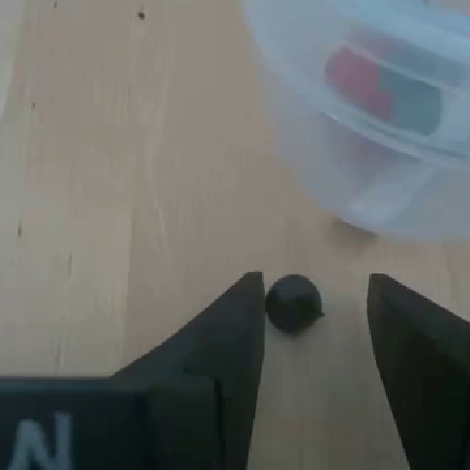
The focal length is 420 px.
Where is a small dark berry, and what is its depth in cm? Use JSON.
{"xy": [294, 299], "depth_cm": 11.6}
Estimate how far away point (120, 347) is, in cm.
11.5
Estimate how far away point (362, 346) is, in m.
0.115
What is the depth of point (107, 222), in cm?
12.9
